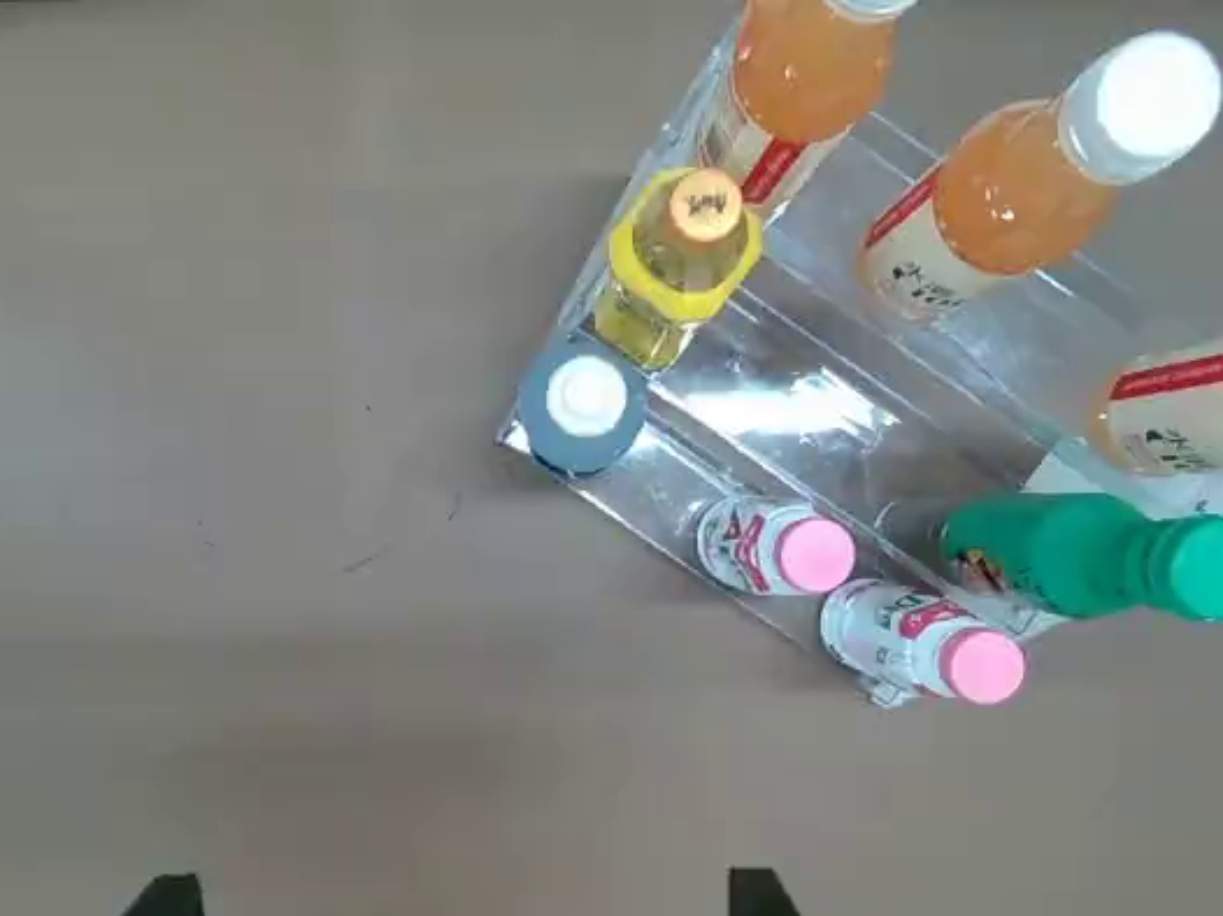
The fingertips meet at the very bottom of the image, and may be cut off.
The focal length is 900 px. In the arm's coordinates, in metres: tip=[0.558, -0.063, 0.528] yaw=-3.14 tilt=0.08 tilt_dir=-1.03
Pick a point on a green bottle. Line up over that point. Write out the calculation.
Green bottle: at (1082, 556)
Spot straight below the gripper: (543, 601)
Error right in the image ≈ 0.266 m
Error up in the image ≈ 0.042 m
Image right, in the arm's axes = (cos(yaw), sin(yaw)) = (cos(-3.14), sin(-3.14)) = (-1.000, -0.002)
Image up, in the arm's axes = (-sin(yaw), cos(yaw)) = (0.002, -1.000)
Move = error right × image right + error up × image up = 0.266 × (-1.000, -0.002) + 0.042 × (0.002, -1.000) = (-0.266, -0.043) m
Target = tip + move = (0.558, -0.063) + (-0.266, -0.043) = (0.292, -0.106) m
Length of the move = √((-0.266)² + (-0.043)²) = 0.269 m
Lined up already (within 0.02 m)? 0.269 ≥ 0.02, so no
